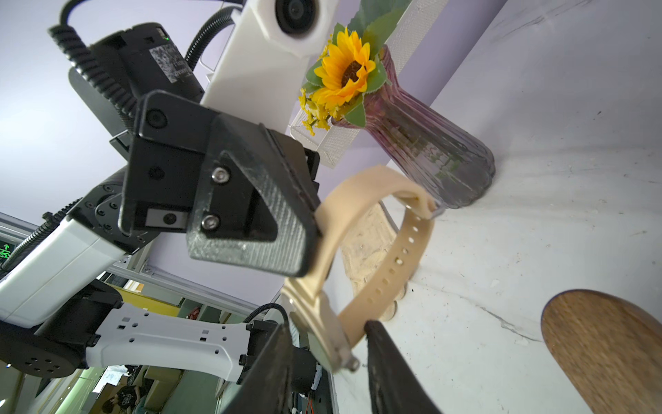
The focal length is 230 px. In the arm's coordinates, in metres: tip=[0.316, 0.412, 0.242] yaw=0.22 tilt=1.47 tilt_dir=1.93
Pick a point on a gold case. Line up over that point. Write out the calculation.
Gold case: at (323, 330)
Going straight down, the gripper lands: below the picture
Error right in the picture ≈ 0.021 m
Error up in the picture ≈ -0.012 m, ignoring height (the point only appears above the landing spot because of the viewpoint)
Picture right, in the arm's axes = (cos(yaw), sin(yaw)) = (cos(0.22), sin(0.22)) = (0.976, 0.218)
Picture up, in the arm's axes = (-sin(yaw), cos(yaw)) = (-0.218, 0.976)
Move = error right · picture right + error up · picture up = 0.021 · (0.976, 0.218) + (-0.012) · (-0.218, 0.976) = (0.023, -0.007) m
Target = tip + move = (0.316, 0.412) + (0.023, -0.007) = (0.339, 0.405) m
Distance to move = √(0.023² + (-0.007)²) = 0.024 m
Lined up before the move (within 0.02 m)? 0.024 ≥ 0.02, so no
